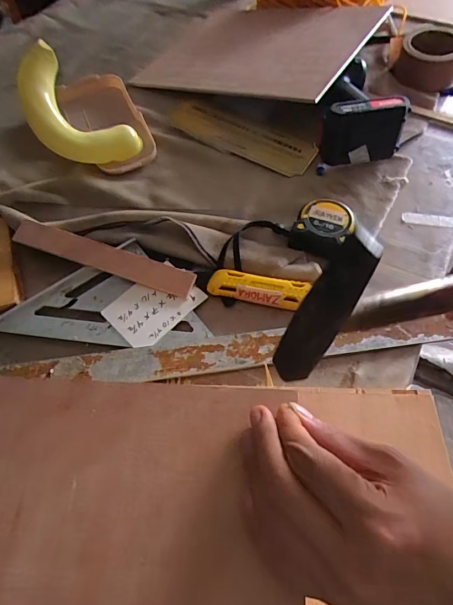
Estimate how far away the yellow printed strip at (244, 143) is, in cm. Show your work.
Endpoints: (171, 110), (310, 164)
Physical size ≈ 22.3 cm
Size in pixels = √((310 - 171)² + (164 - 110)²) = 149 px
Focal length ≈ 390 px
Depth = focal length · physical size / size in pixels = 390 · 22.3 / 149 = 58.4 cm
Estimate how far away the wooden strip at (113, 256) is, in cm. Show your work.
Endpoints: (17, 227), (191, 288)
Physical size ≈ 20.8 cm
Size in pixels = √((191 - 17)² + (288 - 227)²) = 184 px
Depth = focal length · physical size / size in pixels = 390 · 20.8 / 184 = 44.1 cm
